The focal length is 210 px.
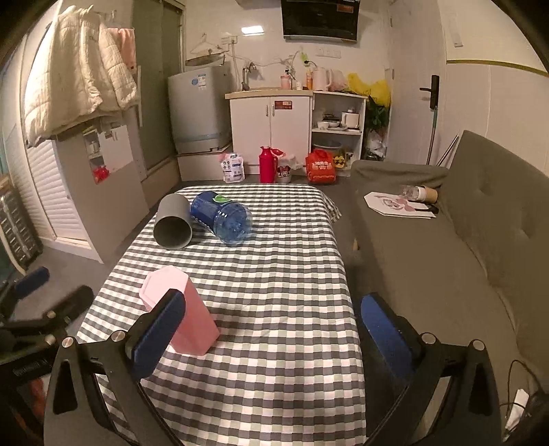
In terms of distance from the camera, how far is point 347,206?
4.744 feet

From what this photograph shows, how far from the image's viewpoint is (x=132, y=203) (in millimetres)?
1259

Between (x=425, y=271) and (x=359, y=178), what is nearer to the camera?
(x=425, y=271)

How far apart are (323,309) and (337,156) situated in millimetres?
1876

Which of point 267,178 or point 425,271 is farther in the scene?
point 267,178

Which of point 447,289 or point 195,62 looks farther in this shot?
point 195,62

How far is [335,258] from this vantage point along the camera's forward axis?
1.053 ft

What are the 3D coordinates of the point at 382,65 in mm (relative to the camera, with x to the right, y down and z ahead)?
(1095, -1684, 1449)

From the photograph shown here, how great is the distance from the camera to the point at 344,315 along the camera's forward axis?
0.784 ft

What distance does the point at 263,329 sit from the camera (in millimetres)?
229

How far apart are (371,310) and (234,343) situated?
0.587ft

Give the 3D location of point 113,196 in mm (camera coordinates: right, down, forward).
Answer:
(-1035, -217, 1058)

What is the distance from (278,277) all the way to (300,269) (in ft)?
0.12

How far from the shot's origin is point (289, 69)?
165.7cm

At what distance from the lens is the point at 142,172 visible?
1373 mm

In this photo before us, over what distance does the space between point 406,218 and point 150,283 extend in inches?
35.99

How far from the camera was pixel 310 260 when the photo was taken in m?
0.32
